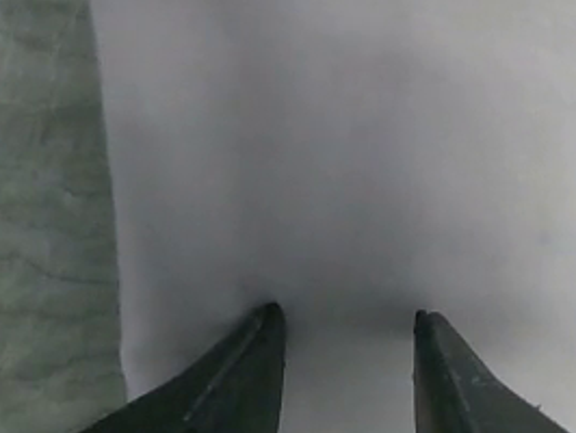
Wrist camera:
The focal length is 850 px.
From this vantage point, how far off is the spot at pixel (x=306, y=306)? No need to be exact.
152 mm
Let me know the depth of the spot at pixel (x=356, y=89). No need to be exact.
132 mm
From this vantage point, how far off is the spot at pixel (x=269, y=429)? No need to be exact.
131 mm
